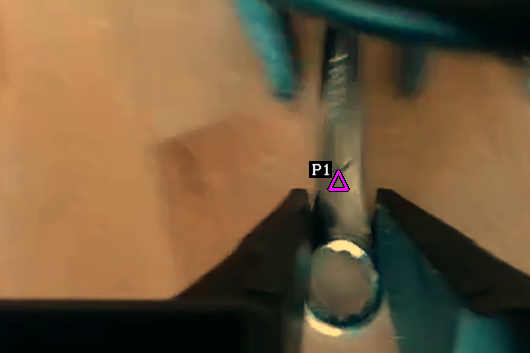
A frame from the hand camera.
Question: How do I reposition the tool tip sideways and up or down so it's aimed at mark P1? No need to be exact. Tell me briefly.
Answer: Move 3 millimetres to the left and 11 millimetres up to align with mark P1.

